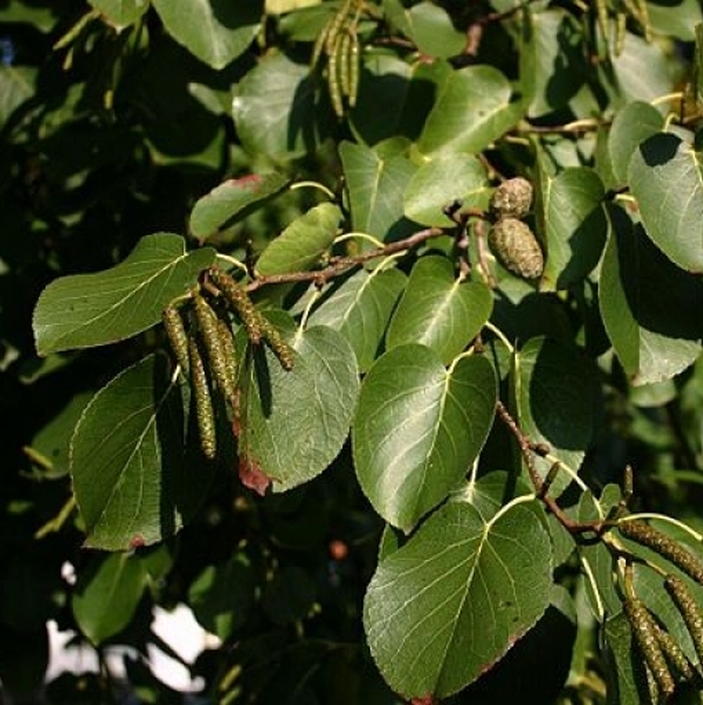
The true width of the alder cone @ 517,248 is 14 mm.
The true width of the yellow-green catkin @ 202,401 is 5 mm.
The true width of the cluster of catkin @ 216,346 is 37 mm.
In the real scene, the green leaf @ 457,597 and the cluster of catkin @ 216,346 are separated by 108 mm, point to point.
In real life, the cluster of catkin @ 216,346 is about 56 mm long.
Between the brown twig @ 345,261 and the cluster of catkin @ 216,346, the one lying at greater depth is the brown twig.
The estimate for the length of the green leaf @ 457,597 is 68 mm.
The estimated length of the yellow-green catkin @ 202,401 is 36 mm.
